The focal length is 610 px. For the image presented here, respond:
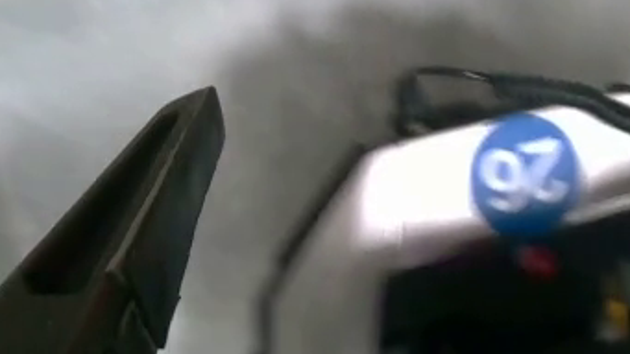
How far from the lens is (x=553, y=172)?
46.2cm

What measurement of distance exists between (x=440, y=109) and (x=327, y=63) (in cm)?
22.5

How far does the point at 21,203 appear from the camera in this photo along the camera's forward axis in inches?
26.98

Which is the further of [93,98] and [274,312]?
[93,98]

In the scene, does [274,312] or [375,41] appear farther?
[375,41]

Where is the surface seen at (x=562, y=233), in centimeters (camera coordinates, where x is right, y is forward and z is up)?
(20.3, 47.2, -4.7)

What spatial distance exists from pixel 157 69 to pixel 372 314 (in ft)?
1.200

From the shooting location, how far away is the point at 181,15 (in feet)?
2.186

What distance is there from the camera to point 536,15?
0.693 m

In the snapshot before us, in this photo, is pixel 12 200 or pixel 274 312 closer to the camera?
pixel 274 312

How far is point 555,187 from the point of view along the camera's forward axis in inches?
18.29

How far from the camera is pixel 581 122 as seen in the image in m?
0.456

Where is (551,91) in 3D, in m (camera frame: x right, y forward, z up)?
(0.188, 0.452, 0.068)

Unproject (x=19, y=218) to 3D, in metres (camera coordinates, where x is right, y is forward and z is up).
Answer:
(-0.307, 0.687, -0.042)

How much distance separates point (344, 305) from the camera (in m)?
0.478

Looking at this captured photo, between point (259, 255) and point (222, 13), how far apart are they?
0.275 m

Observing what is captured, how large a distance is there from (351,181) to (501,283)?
0.149 meters

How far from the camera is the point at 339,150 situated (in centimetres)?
69.9

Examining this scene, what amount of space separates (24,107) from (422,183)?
44.2cm

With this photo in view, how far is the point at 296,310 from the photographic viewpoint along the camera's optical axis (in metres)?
0.485

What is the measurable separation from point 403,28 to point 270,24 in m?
0.152
